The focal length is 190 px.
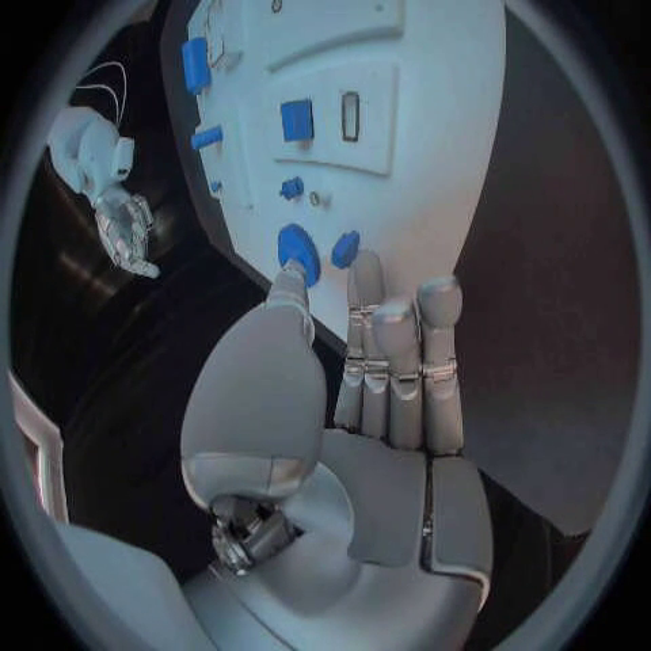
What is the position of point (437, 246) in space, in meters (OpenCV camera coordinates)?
(0.076, -0.046, 0.116)

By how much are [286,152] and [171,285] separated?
1244mm

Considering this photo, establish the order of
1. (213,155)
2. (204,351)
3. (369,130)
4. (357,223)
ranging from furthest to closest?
(204,351), (213,155), (357,223), (369,130)

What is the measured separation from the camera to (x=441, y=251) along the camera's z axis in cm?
11.6

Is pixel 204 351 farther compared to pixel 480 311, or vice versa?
pixel 204 351

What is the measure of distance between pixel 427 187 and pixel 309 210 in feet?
0.39

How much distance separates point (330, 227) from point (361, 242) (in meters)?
0.04

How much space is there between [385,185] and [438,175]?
0.04m

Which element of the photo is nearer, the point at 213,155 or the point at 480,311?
the point at 480,311

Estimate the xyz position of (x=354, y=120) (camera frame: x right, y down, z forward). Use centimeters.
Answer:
(1.5, -10.7, 9.1)

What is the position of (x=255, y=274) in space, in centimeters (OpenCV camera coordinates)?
(-15.6, -8.8, 36.4)

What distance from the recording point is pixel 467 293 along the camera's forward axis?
0.12 metres

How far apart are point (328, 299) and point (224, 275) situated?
957 mm

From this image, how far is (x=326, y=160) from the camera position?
0.406 ft

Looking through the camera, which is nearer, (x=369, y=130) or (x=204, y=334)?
(x=369, y=130)

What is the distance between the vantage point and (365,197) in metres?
0.13

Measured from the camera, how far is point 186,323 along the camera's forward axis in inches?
32.21

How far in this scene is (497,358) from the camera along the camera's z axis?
12.5 cm

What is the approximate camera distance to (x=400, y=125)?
8.1cm

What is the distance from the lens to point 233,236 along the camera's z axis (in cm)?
34.4

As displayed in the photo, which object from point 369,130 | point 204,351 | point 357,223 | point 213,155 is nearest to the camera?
point 369,130

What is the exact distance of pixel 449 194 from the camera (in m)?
0.09

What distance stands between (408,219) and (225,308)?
0.95 m
